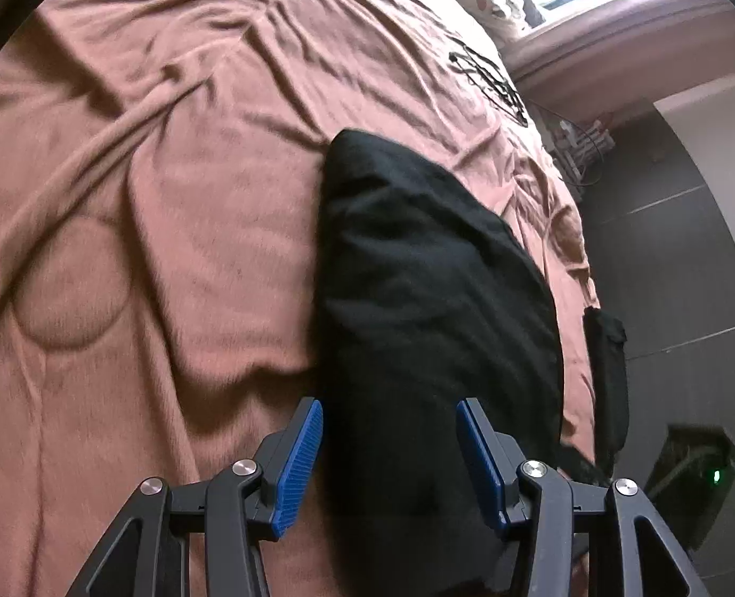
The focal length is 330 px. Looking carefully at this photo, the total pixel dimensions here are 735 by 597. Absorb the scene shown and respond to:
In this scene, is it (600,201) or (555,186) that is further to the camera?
(600,201)

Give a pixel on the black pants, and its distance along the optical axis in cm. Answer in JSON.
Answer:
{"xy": [426, 280], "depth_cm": 14.6}

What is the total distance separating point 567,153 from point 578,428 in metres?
1.416

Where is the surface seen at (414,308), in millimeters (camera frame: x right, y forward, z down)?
(20, 137, 4)

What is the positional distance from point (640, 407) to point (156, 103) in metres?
1.622

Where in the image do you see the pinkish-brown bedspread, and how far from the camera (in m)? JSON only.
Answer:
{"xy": [143, 215], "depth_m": 0.103}

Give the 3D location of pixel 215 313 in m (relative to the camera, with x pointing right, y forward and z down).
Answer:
(-0.058, 0.116, 0.005)

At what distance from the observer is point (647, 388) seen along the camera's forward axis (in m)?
0.973

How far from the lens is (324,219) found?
160mm

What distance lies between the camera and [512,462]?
0.247 ft

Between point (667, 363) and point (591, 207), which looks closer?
point (667, 363)

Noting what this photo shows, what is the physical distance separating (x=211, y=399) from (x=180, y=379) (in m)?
0.014

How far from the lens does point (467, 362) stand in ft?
0.469

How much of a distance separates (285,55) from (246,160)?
0.417ft

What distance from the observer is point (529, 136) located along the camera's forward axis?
561 mm

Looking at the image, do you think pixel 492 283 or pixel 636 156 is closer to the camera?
pixel 492 283

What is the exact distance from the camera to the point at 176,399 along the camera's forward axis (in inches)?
3.70

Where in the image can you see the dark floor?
(692, 268)

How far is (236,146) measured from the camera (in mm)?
147

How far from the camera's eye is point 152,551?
0.135ft
